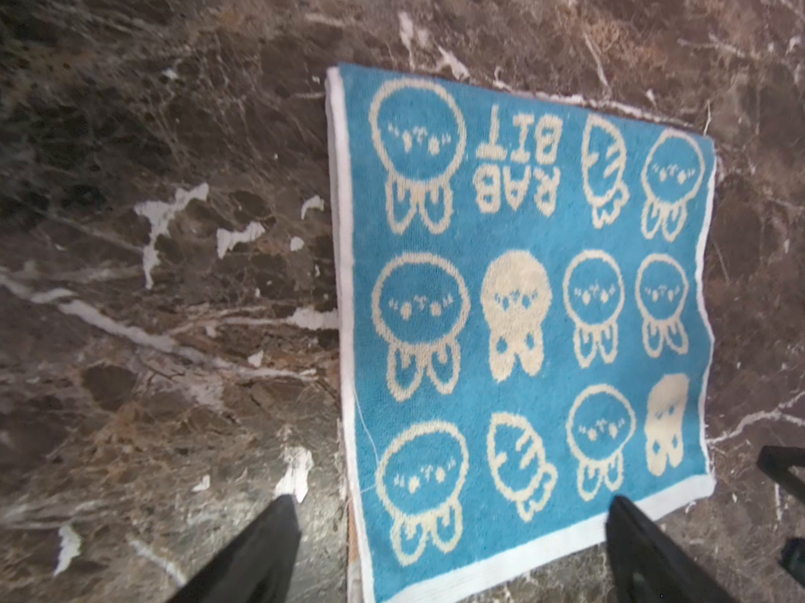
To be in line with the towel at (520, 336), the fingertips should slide 44 millimeters to the right.
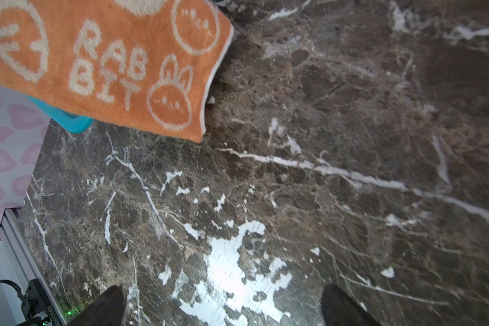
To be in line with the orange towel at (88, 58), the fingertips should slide 102 millimeters to the left.
